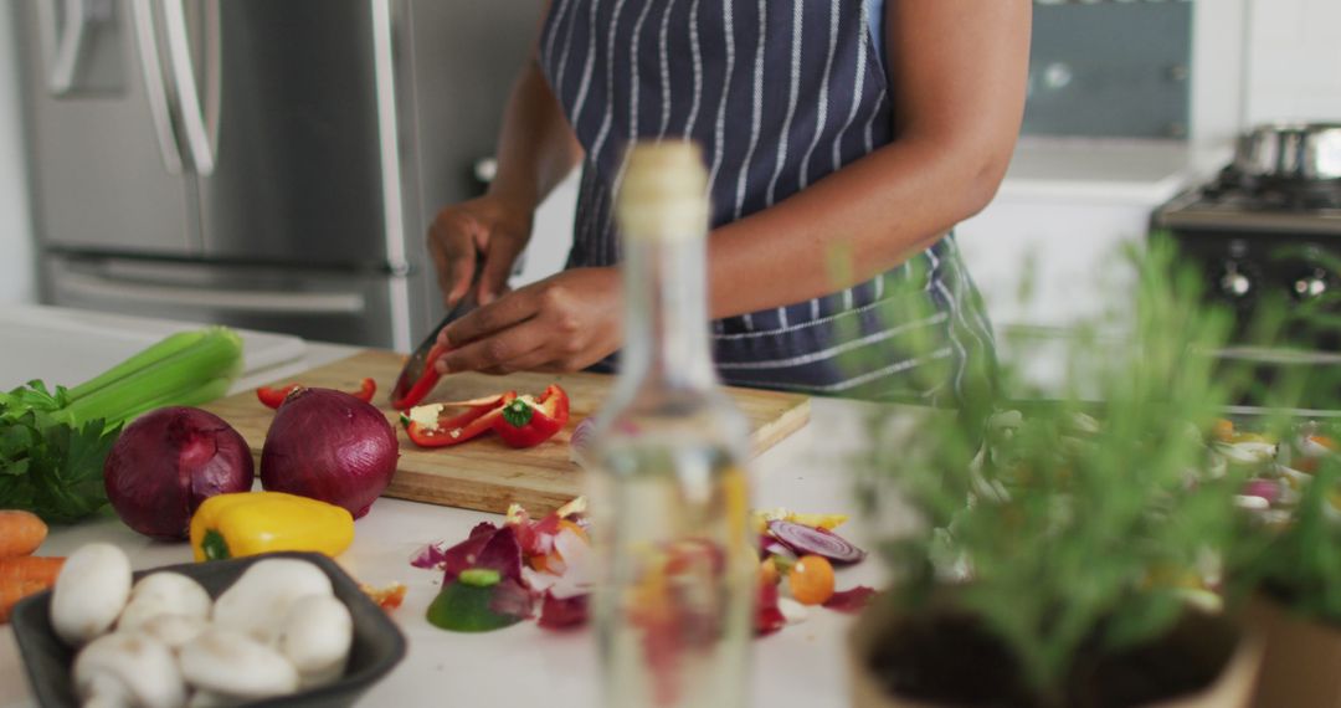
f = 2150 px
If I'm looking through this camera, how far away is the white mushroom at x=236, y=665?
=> Close to 915mm.
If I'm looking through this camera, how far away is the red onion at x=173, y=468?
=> Close to 1188mm.
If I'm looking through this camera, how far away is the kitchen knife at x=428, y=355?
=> Close to 1481mm.
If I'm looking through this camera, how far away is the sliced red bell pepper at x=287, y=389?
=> Close to 1513mm.
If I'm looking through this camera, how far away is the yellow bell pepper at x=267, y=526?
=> Close to 1128mm.
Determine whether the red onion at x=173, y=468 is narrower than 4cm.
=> no
